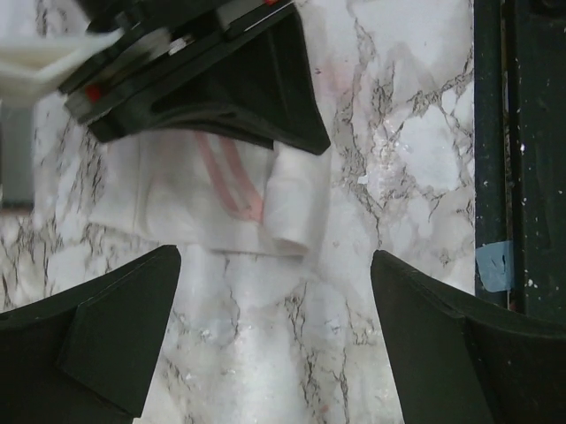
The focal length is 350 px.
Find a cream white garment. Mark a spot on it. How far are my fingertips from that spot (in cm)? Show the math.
Where the fingertips would meet: pixel (270, 259), depth ~ 14.9 cm
Cream white garment: pixel (172, 177), depth ~ 23.0 cm
Forward = object depth - fingertip depth = 23.0 - 14.9 = 8.1 cm
Right of the fingertips ~ -6.9 cm
Down from the fingertips ~ -4.5 cm
Total distance = sqrt(forward**2 + right**2 + down**2) = sqrt(8.1**2 + (-6.9)**2 + (-4.5)**2) = 11.6 cm
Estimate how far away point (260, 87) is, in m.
0.17
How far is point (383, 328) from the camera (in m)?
0.13
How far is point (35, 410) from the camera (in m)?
0.07
